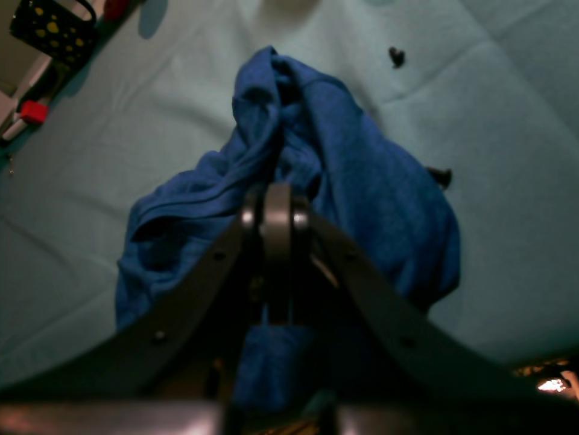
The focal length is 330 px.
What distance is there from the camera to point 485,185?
19.2 cm

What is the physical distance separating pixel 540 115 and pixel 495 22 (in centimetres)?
6.9

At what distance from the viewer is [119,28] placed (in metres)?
0.508

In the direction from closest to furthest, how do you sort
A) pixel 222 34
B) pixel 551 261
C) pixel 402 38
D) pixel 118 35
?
pixel 551 261 → pixel 402 38 → pixel 222 34 → pixel 118 35

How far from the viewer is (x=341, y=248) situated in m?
0.086

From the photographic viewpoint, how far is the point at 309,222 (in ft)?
0.310

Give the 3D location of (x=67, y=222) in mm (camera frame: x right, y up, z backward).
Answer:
(-305, -6, -449)

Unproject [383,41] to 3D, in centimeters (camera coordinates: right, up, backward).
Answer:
(7.0, 13.0, -24.7)

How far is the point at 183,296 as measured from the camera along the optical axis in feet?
0.225

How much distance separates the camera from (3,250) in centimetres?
55.1

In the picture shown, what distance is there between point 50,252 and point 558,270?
555mm

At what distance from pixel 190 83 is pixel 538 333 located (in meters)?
0.374

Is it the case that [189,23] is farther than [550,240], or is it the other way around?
[189,23]

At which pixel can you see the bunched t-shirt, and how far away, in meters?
[344,176], 0.192 meters

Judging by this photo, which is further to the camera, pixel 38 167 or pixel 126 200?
pixel 38 167

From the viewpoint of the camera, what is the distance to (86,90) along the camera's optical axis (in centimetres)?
51.8

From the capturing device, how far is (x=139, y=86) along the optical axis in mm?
429

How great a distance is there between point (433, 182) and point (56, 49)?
620mm
